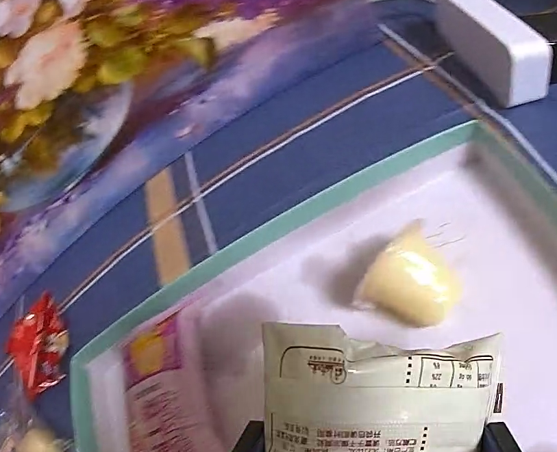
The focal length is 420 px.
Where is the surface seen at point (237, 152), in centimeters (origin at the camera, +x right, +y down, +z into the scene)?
(-3.3, -5.8, 32.7)

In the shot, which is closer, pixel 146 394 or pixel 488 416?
pixel 488 416

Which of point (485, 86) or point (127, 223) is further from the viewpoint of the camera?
point (127, 223)

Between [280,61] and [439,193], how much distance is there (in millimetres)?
184

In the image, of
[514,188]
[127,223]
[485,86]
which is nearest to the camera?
[514,188]

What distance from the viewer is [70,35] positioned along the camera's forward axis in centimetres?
27.7

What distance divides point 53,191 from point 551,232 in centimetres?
37.8

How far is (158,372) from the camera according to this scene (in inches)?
7.90

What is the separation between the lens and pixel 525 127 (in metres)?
0.23

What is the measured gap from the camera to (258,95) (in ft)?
1.13

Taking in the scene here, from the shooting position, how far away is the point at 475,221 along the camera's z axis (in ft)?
0.67

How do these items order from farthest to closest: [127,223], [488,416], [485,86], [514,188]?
[127,223], [485,86], [514,188], [488,416]

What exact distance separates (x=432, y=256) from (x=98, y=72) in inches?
11.20

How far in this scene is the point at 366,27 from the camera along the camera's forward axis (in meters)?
0.33

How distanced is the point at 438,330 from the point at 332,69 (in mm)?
243

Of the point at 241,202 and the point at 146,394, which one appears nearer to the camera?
the point at 146,394

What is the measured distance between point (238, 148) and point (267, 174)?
1.90 inches

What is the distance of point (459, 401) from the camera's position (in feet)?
0.30

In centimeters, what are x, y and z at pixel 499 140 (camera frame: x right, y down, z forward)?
(11.0, -4.9, 19.4)

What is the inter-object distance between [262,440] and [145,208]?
0.913 ft

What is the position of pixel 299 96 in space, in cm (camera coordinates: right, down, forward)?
(1.3, -10.7, 33.5)

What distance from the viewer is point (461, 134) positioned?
0.693 ft

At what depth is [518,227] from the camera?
191 mm
